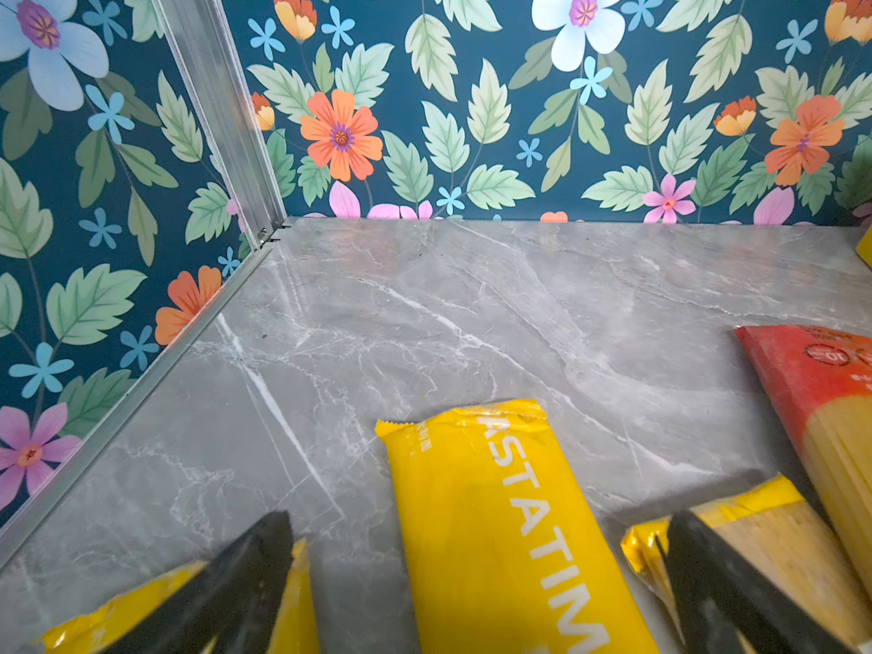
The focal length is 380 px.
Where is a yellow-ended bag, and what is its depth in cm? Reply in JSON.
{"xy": [517, 578], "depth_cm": 14.4}
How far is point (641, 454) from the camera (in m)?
0.215
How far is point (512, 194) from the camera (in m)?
0.451
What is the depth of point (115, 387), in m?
0.306
